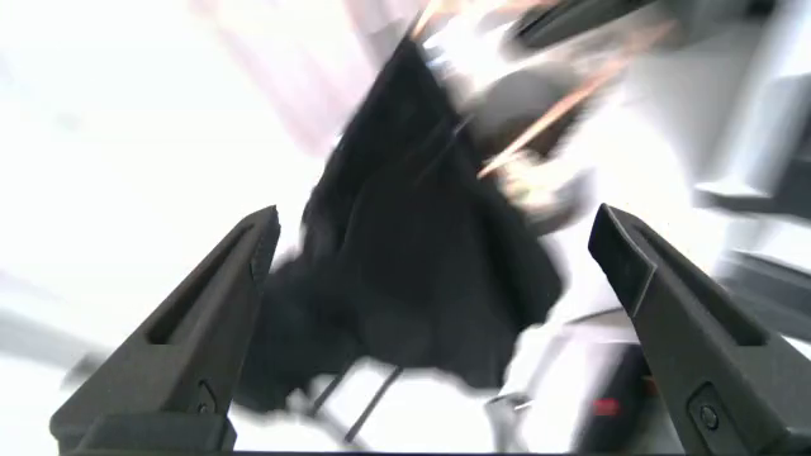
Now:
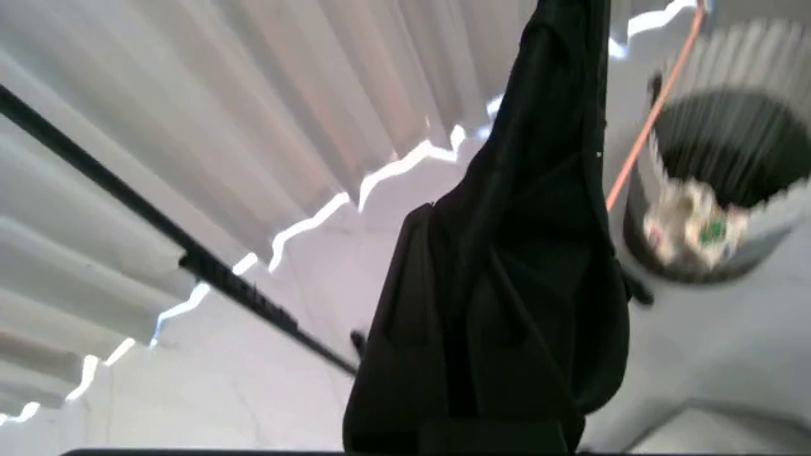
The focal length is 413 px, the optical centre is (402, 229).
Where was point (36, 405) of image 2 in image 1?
out of view
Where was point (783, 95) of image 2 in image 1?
[543, 69]
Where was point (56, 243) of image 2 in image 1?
out of view
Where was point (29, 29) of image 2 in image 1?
out of view
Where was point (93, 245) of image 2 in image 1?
out of view
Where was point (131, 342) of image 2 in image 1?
out of view
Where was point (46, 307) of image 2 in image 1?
out of view
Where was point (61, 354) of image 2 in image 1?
out of view
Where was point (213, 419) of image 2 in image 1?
out of view
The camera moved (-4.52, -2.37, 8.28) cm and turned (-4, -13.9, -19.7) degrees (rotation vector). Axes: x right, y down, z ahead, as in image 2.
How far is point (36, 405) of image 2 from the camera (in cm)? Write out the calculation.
Same point in image 1: out of view, so can't triangulate
Depth: about 145.5 cm
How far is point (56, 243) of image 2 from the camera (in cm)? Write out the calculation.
Same point in image 1: out of view, so can't triangulate
Depth: about 115.3 cm
